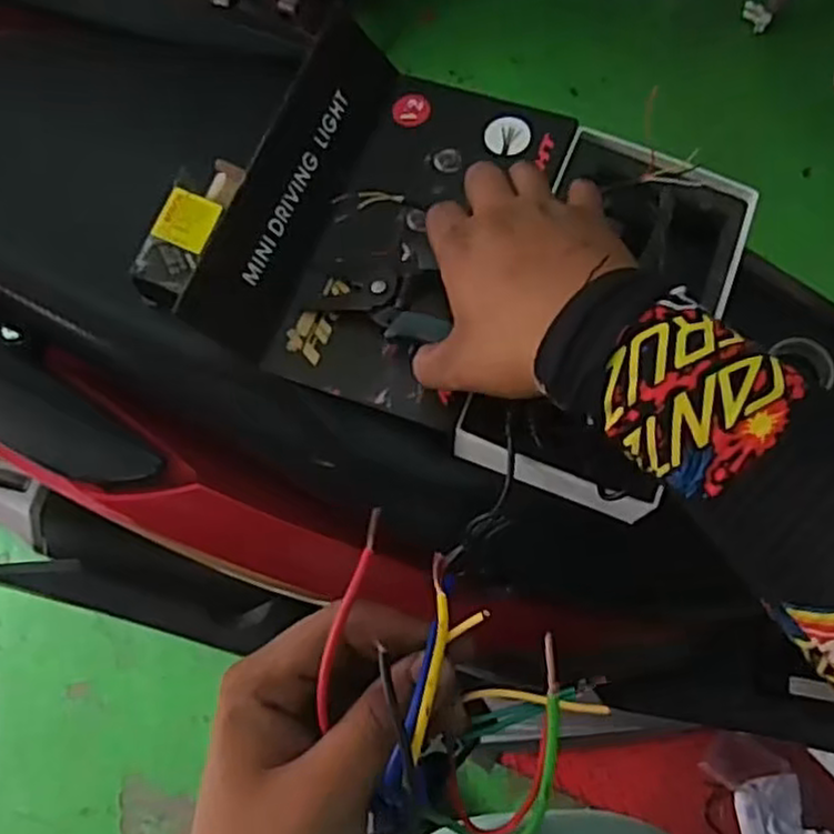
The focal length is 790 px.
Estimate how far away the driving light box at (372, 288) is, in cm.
46.4
